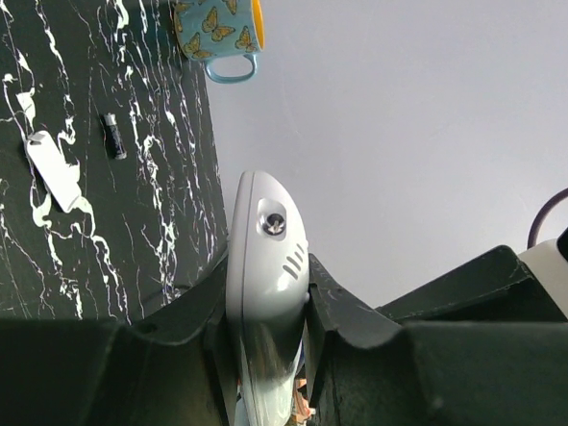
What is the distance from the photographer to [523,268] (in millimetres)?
188

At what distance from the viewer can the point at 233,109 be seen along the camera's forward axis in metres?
0.718

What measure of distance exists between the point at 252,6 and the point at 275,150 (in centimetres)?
28.3

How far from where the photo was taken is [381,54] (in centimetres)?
66.5

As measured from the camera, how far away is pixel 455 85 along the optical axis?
2.180 feet

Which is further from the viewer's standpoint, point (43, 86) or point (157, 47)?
point (157, 47)

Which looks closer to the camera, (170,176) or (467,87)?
(170,176)

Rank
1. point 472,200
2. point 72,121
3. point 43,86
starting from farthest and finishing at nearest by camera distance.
point 472,200 → point 72,121 → point 43,86

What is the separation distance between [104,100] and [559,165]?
0.751 metres

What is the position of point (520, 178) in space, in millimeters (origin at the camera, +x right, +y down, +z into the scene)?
(439, -64, 699)

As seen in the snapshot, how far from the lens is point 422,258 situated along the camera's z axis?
76.7 centimetres

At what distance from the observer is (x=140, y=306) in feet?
1.269

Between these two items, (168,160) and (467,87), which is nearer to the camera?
(168,160)

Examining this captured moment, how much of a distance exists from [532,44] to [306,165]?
43.5 cm

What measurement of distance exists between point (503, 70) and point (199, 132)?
20.90 inches

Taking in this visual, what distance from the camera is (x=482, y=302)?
0.613 ft

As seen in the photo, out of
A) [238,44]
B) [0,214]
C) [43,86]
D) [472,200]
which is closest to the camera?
[0,214]

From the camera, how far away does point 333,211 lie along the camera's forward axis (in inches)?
29.89

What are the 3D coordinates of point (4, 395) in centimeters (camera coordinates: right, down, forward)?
(-2.3, 1.5, 3.0)

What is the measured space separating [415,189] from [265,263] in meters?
0.696

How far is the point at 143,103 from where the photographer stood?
420mm

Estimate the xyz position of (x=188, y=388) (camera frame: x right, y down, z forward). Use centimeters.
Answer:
(-1.4, 2.7, 5.6)

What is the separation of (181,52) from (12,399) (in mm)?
586
